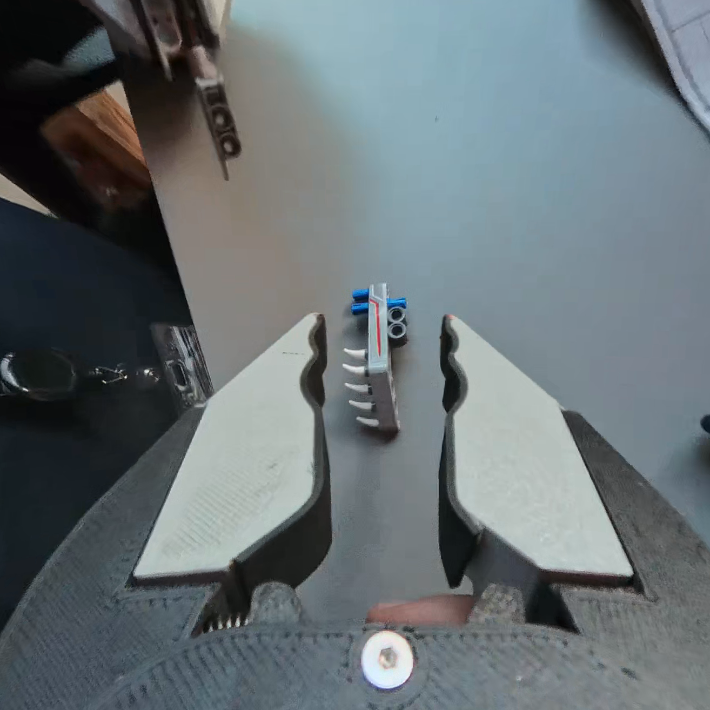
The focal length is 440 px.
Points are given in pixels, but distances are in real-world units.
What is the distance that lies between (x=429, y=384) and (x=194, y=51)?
141 mm

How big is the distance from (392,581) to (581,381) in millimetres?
110

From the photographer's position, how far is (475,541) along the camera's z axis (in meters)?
0.068

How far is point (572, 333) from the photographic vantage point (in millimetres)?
173

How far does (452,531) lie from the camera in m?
0.073

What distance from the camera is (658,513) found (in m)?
0.068

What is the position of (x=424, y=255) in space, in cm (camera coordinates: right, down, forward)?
(3.3, -4.6, 19.7)

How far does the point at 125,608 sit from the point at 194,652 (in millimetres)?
15

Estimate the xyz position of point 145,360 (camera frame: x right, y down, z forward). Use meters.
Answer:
(-0.121, 0.003, 0.264)

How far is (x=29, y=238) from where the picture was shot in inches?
10.42

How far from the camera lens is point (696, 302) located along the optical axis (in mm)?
162

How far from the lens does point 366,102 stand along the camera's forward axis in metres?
0.224

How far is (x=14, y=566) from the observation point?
0.643 feet

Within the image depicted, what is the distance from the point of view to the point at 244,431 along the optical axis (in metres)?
0.089

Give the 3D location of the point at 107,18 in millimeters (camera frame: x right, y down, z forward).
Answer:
(-72, -99, 136)
